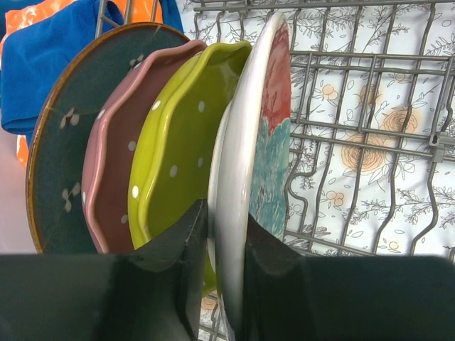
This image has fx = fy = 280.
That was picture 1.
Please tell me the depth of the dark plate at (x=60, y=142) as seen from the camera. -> approx. 0.151 m
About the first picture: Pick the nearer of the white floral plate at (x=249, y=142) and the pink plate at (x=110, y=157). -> the white floral plate
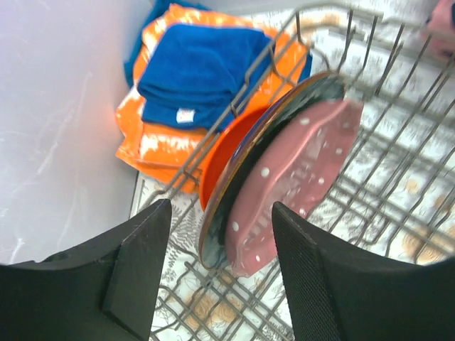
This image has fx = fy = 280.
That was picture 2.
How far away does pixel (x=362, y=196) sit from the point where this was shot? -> approx. 0.343 m
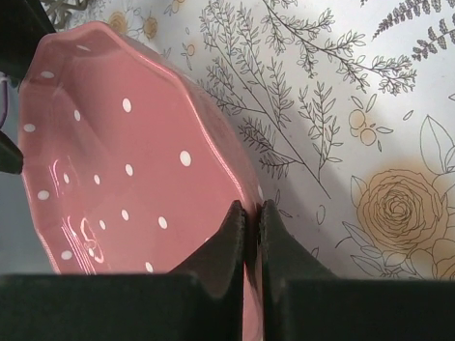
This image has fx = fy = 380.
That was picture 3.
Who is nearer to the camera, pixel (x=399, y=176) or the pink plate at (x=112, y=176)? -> pixel (x=399, y=176)
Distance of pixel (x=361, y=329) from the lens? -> approx. 0.031 m
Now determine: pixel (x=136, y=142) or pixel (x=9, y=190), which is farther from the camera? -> pixel (x=9, y=190)
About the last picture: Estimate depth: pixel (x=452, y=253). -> approx. 0.154 m
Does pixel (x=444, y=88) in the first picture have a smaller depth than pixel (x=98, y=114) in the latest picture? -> nope
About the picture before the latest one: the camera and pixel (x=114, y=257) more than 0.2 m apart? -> nope
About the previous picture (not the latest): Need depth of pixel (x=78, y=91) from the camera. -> approx. 0.371 m
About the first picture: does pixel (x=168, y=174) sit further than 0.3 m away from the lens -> nope
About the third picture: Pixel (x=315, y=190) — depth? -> approx. 0.203 m
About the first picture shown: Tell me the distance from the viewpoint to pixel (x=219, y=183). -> approx. 0.104 m
